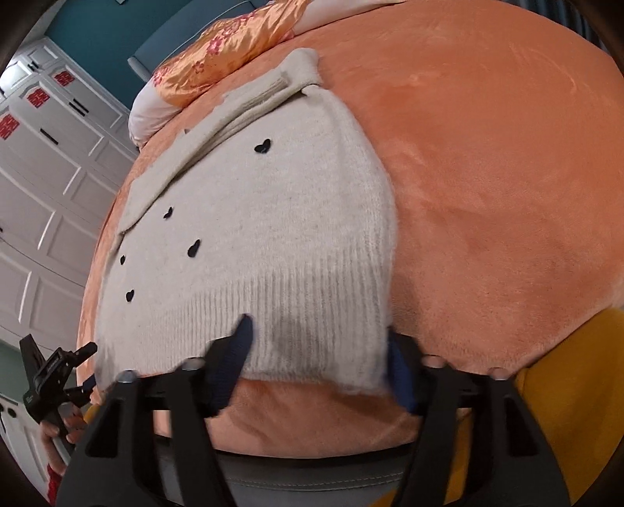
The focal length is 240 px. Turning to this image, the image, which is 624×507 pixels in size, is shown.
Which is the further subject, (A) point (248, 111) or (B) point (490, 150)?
(A) point (248, 111)

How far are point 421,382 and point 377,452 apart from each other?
2.37 inches

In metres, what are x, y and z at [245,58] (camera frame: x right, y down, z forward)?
(-0.253, -0.737, 0.658)

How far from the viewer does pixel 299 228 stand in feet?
0.505

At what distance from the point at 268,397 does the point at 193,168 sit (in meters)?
0.322

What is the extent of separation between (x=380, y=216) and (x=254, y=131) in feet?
0.724

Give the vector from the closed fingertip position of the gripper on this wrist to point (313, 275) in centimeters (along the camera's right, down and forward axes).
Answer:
(0.0, -2.4, 0.3)

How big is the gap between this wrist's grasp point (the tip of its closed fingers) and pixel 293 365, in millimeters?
28

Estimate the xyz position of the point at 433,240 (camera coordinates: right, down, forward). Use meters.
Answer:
(0.068, -0.008, 0.122)

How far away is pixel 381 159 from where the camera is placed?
16.4cm

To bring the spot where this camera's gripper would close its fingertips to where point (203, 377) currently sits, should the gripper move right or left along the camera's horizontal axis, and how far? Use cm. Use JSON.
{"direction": "left", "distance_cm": 3.9}

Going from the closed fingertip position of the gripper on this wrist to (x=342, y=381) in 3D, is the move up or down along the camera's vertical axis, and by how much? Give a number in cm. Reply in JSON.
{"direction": "down", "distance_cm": 2.4}

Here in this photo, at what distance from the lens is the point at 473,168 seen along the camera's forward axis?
0.125 m

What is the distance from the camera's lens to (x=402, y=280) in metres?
0.122

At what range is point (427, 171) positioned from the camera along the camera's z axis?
0.141 meters

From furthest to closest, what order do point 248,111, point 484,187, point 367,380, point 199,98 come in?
point 199,98 > point 248,111 > point 484,187 > point 367,380

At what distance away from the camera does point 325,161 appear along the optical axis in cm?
17.0

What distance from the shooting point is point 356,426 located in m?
0.100

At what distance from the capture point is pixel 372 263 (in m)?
0.113

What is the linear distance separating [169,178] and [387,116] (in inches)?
13.07

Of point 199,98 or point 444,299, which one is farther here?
point 199,98

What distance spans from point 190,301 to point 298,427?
12.8 centimetres

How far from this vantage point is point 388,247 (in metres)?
0.114

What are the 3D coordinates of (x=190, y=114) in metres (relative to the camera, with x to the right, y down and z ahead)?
(-0.408, -0.466, 0.628)

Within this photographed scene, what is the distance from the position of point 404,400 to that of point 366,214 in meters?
0.091

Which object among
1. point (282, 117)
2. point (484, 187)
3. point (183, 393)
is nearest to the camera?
point (183, 393)

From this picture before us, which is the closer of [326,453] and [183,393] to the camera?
[183,393]
